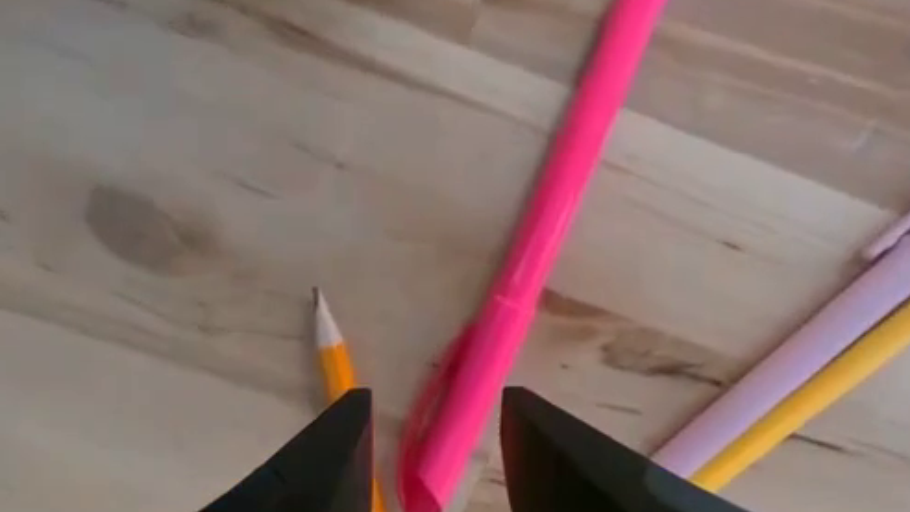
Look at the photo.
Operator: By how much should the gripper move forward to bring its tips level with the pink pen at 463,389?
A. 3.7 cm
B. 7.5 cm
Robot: A. 3.7 cm
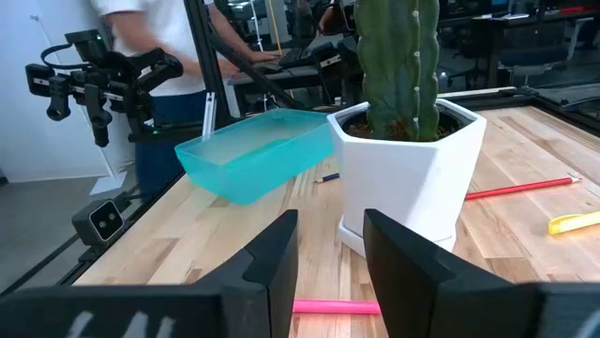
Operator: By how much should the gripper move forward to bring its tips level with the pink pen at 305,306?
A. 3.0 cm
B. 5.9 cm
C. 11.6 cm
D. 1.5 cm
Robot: C. 11.6 cm
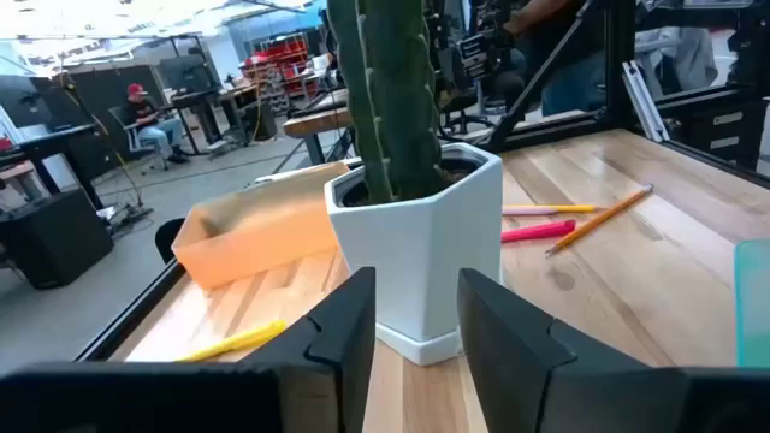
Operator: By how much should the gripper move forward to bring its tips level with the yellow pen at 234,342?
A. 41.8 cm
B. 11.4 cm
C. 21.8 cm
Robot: C. 21.8 cm
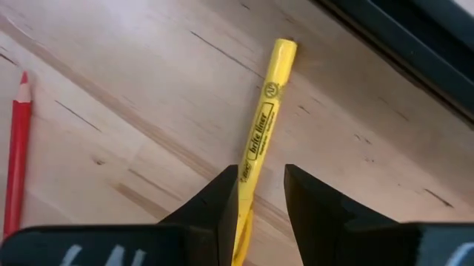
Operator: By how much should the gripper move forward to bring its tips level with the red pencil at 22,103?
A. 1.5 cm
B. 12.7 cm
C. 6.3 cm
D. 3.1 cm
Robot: D. 3.1 cm
